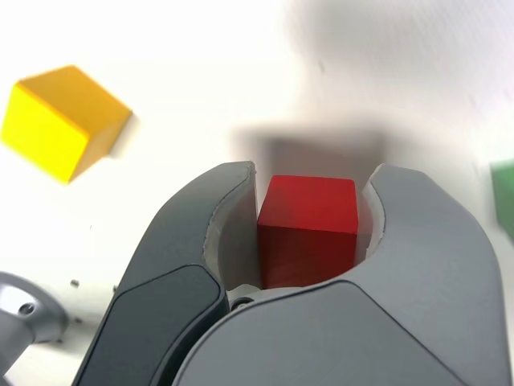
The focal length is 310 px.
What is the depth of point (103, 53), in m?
0.17
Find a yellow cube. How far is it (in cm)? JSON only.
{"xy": [63, 122], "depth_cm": 14.6}
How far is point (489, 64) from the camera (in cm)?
13.4
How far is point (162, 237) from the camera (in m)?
0.09
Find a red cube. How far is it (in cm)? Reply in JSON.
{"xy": [307, 224], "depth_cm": 11.8}
